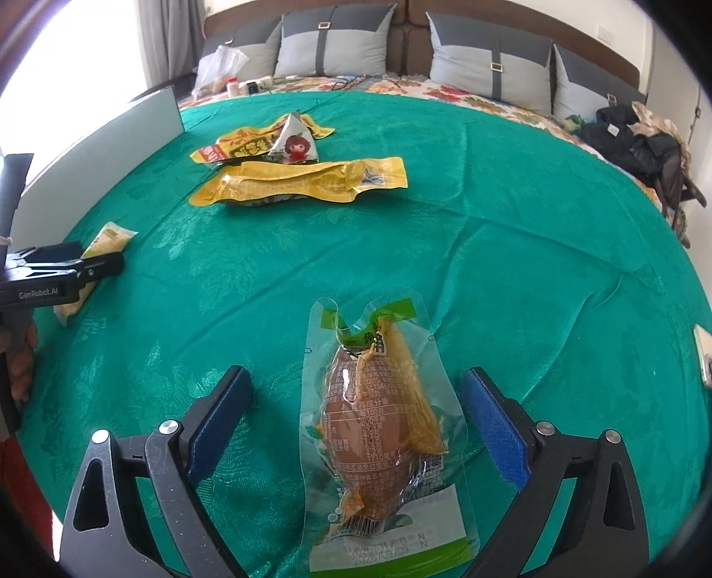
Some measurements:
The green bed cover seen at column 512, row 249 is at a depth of sixteen centimetres.
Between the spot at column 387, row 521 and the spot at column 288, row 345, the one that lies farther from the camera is the spot at column 288, row 345.
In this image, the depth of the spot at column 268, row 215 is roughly nineteen centimetres.
